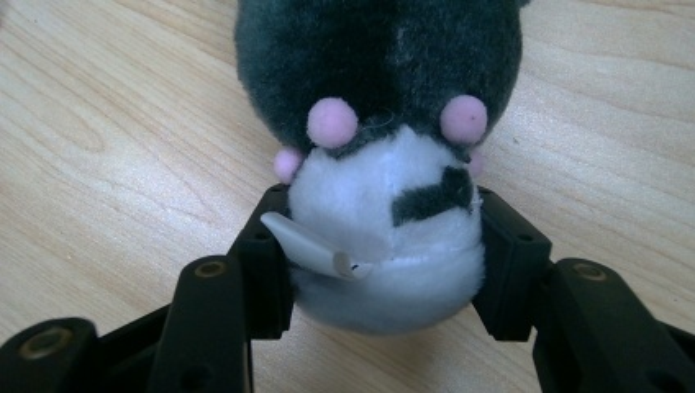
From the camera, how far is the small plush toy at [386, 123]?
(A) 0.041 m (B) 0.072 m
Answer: B
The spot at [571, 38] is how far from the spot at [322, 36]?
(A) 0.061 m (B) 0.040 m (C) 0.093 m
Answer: C
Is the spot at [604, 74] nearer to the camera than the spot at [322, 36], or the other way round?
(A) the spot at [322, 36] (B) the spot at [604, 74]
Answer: A
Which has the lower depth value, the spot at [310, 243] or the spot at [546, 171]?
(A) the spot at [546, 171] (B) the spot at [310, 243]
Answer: B
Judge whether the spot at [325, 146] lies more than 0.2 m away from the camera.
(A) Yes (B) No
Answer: B
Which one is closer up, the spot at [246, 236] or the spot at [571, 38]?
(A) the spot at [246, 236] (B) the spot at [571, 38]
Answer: A
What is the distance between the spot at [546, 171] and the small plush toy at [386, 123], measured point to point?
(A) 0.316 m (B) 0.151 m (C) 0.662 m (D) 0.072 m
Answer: D
